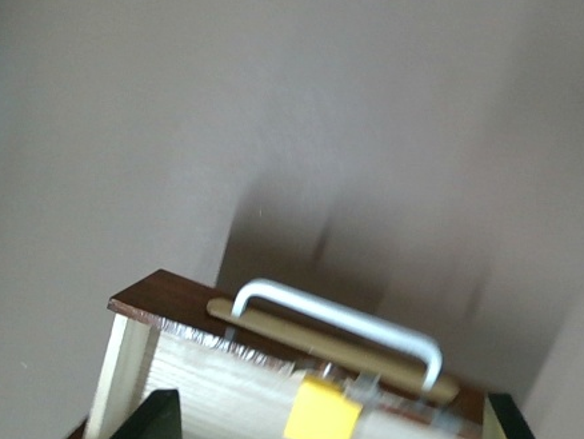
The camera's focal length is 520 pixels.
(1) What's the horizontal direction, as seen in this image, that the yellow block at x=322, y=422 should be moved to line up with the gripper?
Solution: Right
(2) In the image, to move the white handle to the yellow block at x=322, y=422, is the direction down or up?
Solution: Down
